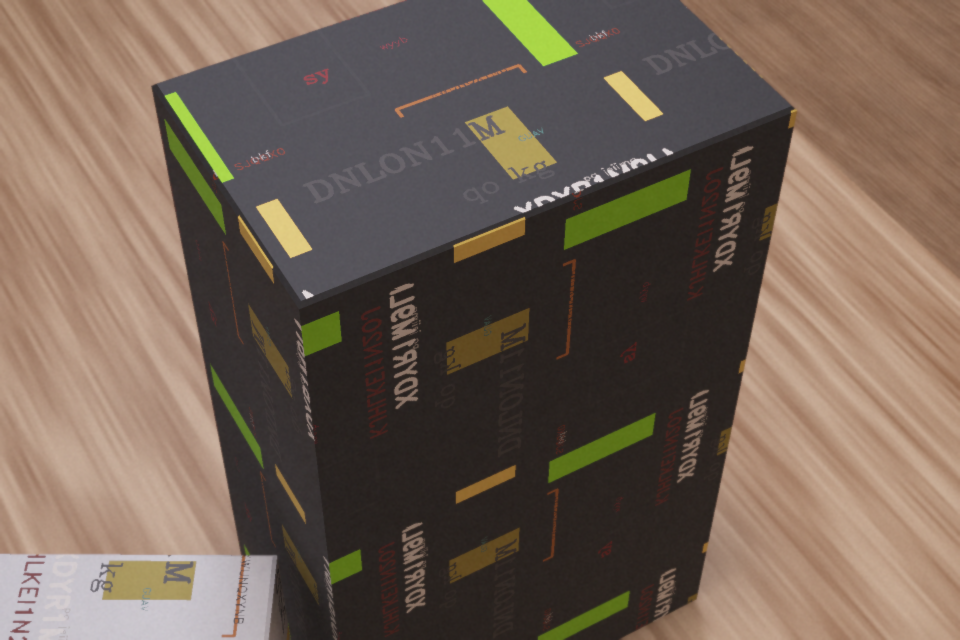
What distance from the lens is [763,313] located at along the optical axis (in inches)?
18.43

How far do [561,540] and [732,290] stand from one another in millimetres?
71

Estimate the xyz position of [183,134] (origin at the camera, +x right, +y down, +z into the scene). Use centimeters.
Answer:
(-5.2, -3.2, 27.4)

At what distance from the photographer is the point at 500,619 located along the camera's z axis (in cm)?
35.3

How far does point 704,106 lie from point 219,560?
135mm

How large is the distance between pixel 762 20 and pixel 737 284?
1.804 m

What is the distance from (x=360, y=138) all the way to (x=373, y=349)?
3.8 centimetres

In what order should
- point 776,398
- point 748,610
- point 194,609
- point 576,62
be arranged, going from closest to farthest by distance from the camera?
1. point 576,62
2. point 194,609
3. point 748,610
4. point 776,398

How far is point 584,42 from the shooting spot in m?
0.291

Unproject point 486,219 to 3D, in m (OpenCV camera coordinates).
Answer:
(0.001, -0.017, 0.260)

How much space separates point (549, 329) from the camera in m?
0.286

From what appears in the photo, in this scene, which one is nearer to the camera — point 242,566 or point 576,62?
point 576,62

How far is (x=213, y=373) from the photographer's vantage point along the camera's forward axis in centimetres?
33.5

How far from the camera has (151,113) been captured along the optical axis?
1.727ft

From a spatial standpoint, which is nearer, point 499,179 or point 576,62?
point 499,179

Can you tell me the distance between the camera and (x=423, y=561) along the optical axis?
0.319 m

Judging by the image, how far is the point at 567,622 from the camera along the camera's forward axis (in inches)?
14.64
